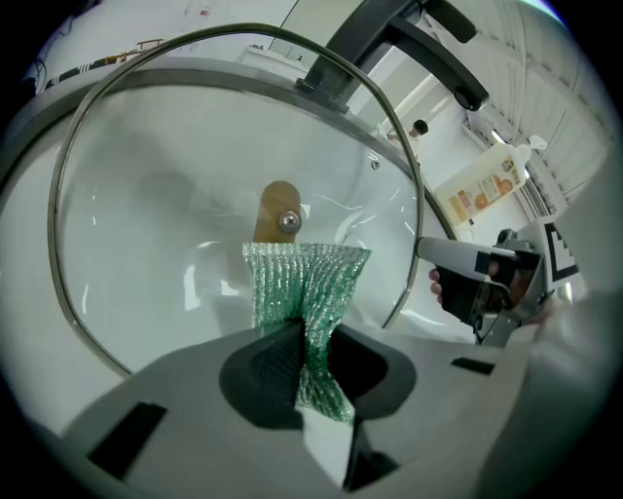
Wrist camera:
- Camera-wise, the point at (313, 126) or the point at (306, 343), which is closer?
- The point at (306, 343).
- Could you work out the distance between the point at (308, 353) and the knob at (278, 211)?
- 10.3 cm.
- Tell me if the point at (249, 201) is farther away than the point at (308, 353).
- Yes.
- So how far away from us is the knob at (278, 211) in this picture?
- 10.5 cm.
- Estimate the camera's range to the point at (189, 311).
- 11.6 cm.
- How far is the point at (204, 166) from me, looking through this camera?
- 9.2 cm.
